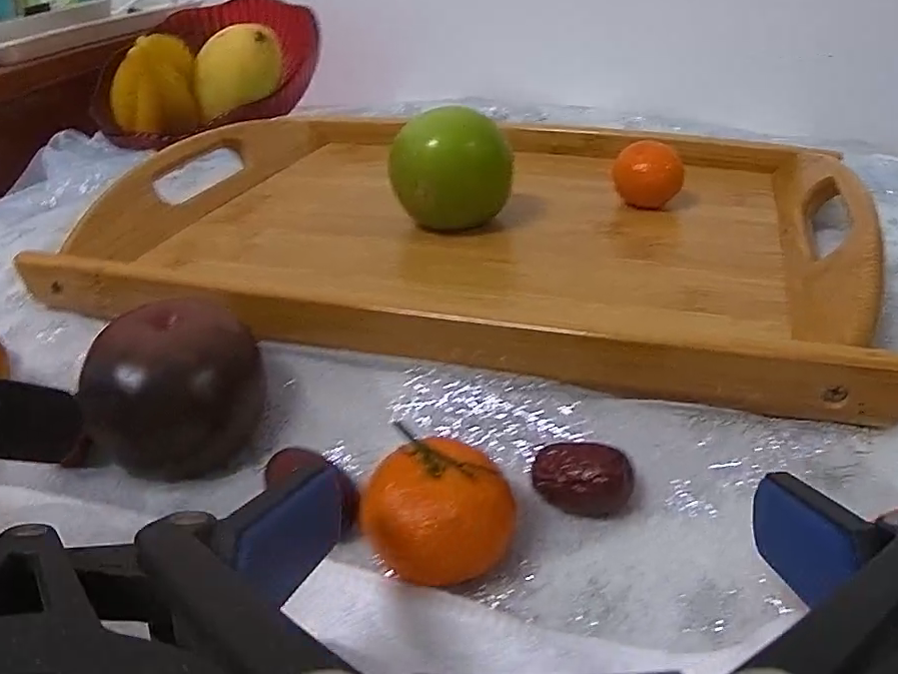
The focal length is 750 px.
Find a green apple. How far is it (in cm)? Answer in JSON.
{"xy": [451, 168], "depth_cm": 32.6}
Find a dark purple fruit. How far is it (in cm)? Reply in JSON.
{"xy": [173, 391], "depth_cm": 19.7}
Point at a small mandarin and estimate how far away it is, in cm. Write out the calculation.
Position in the image: (649, 173)
Edge pixels: (612, 175), (684, 175)
Size in pixels = 684 − 612 = 72 px
Real size ≈ 3.6 cm
Distance from the camera = focal length × real size / size in pixels = 750 × 3.6 / 72 = 37.5 cm
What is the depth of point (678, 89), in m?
0.722
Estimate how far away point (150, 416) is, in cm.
19.4
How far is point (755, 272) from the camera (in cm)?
30.8
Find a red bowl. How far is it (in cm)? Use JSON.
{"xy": [296, 44], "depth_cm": 60.4}
